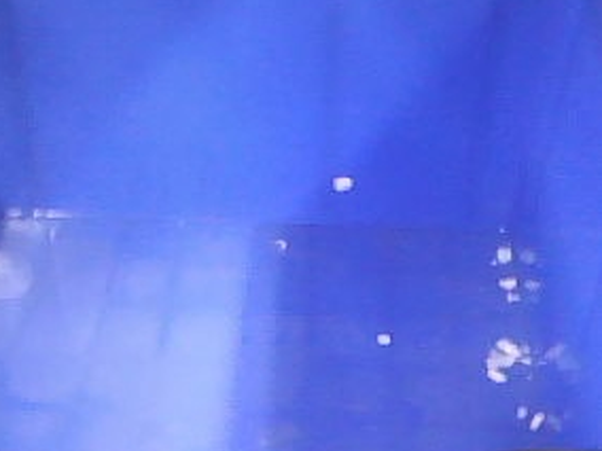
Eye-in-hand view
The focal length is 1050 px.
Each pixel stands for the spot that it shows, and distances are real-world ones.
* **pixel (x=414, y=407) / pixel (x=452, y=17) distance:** 15.8 centimetres
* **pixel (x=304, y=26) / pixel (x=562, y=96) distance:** 10.7 centimetres
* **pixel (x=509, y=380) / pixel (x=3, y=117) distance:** 24.7 centimetres
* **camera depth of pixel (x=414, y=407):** 41.1 centimetres
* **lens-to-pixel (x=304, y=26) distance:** 43.6 centimetres
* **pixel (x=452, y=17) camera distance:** 43.2 centimetres
